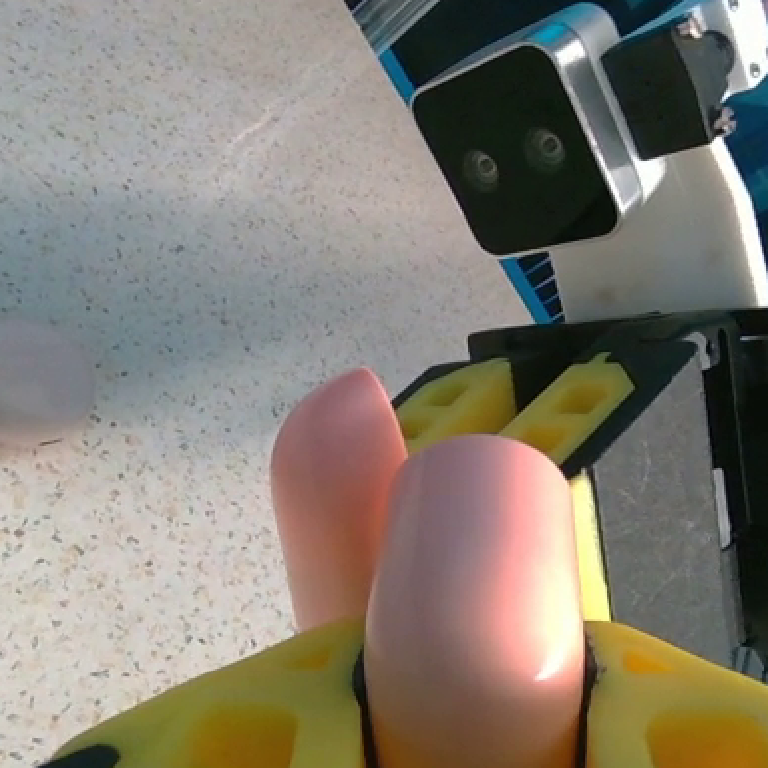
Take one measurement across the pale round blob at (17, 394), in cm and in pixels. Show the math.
True size ≈ 4.7 cm
Edges: (17, 319), (17, 448)
Size in pixels = 448 − 319 = 129 px
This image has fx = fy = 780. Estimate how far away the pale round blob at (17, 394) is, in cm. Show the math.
Depth = focal length × true size / size in pixels = 780 × 4.7 / 129 = 28.4 cm
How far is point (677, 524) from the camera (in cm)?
12.5
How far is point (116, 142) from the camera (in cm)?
39.5
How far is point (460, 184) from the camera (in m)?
0.174
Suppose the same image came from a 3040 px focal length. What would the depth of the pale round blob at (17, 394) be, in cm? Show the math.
Depth = focal length × true size / size in pixels = 3040 × 4.7 / 129 = 110.8 cm
